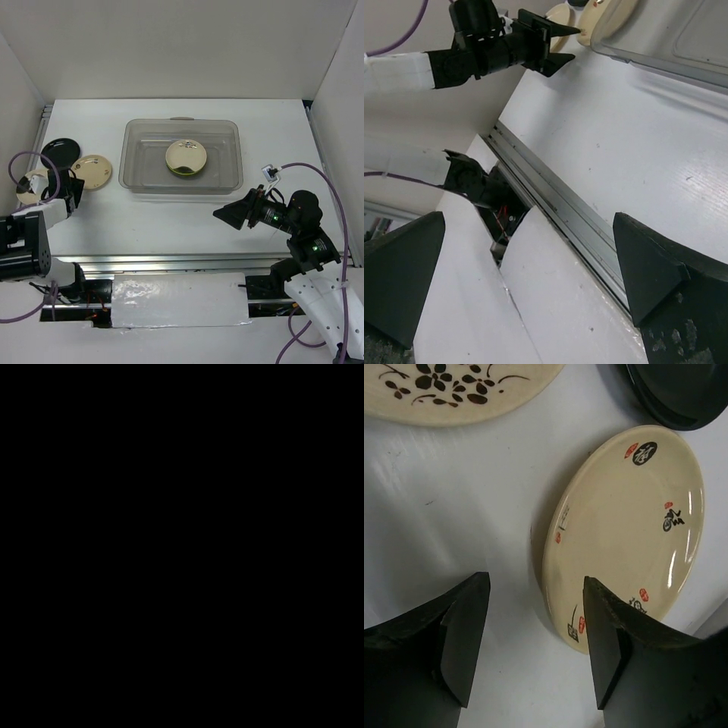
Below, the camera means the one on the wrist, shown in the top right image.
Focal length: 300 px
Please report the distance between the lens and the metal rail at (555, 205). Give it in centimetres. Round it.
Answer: About 52 centimeters from the camera.
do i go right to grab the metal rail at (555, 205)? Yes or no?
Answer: yes
